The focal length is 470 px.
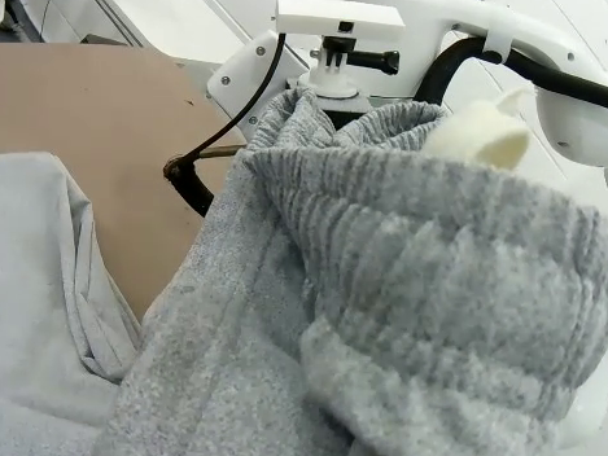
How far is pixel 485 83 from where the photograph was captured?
154.4cm

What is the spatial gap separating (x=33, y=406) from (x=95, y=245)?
0.170 m

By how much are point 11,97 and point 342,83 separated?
358 millimetres

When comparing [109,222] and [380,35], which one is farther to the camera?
[109,222]

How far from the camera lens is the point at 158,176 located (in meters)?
0.537

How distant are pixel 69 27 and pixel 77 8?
0.097m

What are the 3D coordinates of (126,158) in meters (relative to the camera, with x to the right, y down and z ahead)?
(-0.204, -0.081, 0.510)

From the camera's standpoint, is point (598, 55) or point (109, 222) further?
point (598, 55)

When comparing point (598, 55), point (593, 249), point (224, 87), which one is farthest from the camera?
point (598, 55)

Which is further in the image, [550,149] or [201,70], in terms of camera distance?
[550,149]

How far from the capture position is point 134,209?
1.528 ft

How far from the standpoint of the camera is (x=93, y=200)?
42.7cm

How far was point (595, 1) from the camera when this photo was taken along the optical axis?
1380 millimetres

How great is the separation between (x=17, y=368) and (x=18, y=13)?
2220mm

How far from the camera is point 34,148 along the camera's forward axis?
1.320 ft

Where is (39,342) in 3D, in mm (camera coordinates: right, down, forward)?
(-188, 77, 288)

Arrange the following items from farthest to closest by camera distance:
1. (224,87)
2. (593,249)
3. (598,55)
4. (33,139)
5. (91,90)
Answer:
(598,55)
(91,90)
(33,139)
(224,87)
(593,249)

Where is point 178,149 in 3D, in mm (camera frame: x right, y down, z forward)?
(-171, -107, 615)

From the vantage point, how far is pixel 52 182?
0.395 m

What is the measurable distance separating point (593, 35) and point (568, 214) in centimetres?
184.2

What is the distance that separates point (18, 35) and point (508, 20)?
2.126 m

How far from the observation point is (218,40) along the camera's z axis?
1.144 meters

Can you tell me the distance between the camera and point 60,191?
0.396 m
